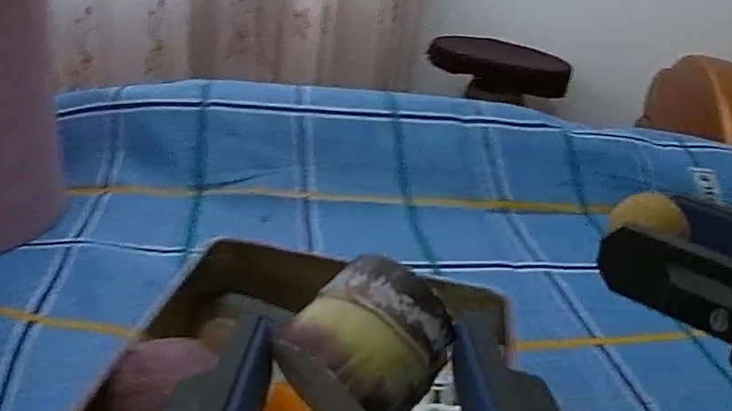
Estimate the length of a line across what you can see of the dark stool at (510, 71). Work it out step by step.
Physical size ≈ 56.7 cm
Edges: (429, 60), (569, 80)
Size in the image = √((569 − 429)² + (80 − 60)²) = 141 px
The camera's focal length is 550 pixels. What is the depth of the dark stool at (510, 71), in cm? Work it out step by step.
Distance = focal length × physical size / size in the image = 550 × 56.7 / 141 = 221.2 cm
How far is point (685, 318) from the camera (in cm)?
10.7
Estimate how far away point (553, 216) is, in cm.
42.4
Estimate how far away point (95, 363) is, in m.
0.23
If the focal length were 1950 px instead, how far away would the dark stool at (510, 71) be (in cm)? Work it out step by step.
Distance = focal length × physical size / size in the image = 1950 × 56.7 / 141 = 784.1 cm
